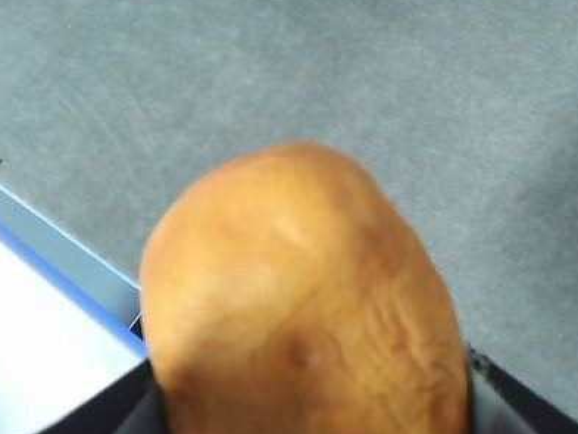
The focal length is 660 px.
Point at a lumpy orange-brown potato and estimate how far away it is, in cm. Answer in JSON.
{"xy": [311, 364], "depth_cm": 10.1}
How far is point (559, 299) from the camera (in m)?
0.297
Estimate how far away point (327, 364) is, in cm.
10.1
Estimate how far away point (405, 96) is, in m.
0.318
